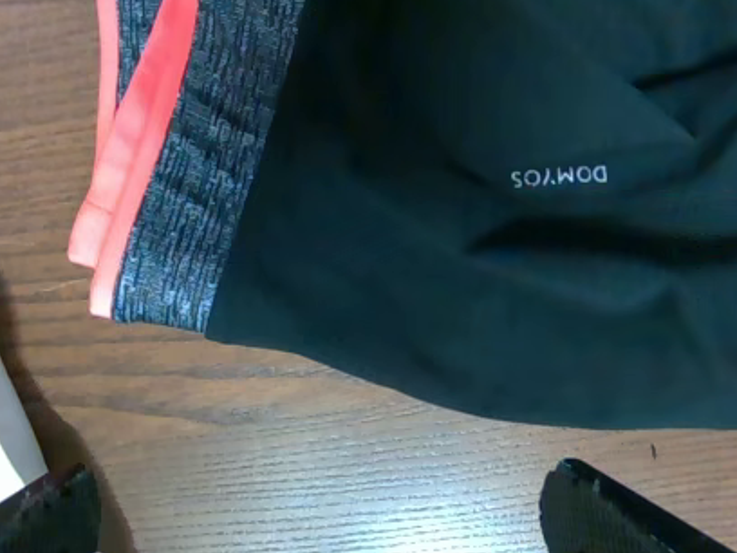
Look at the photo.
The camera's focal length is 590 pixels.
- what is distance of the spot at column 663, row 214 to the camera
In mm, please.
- 249 millimeters from the camera.
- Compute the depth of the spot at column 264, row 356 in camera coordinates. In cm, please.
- 24.6 centimeters or so.
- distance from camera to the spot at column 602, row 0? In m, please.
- Estimated at 0.248 meters.
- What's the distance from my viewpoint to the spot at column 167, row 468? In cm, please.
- 24.4 centimeters or so.
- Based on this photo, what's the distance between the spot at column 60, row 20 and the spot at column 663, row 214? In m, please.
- roughly 0.270 meters
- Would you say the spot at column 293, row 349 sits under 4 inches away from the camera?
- No
